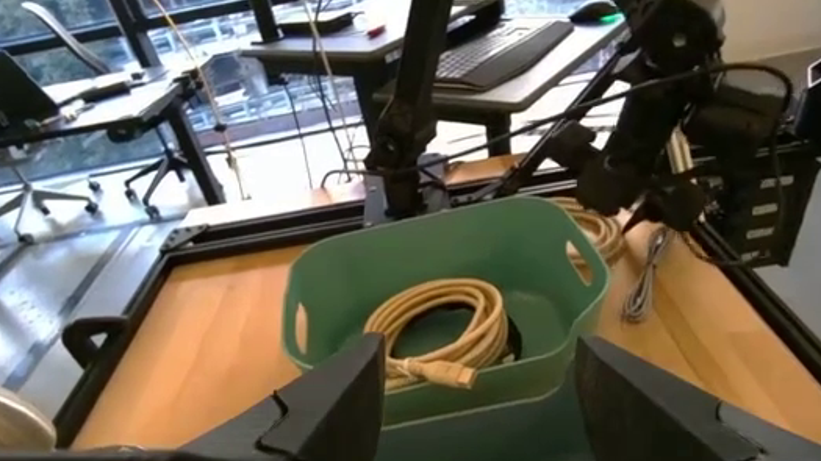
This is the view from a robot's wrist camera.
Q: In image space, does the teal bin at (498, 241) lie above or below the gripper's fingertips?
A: above
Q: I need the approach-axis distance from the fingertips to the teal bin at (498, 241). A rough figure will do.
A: 16 inches
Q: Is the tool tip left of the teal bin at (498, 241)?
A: yes
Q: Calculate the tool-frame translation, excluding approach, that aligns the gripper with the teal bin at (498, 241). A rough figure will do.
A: right: 2 inches, down: 4 inches
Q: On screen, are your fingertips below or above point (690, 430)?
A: above
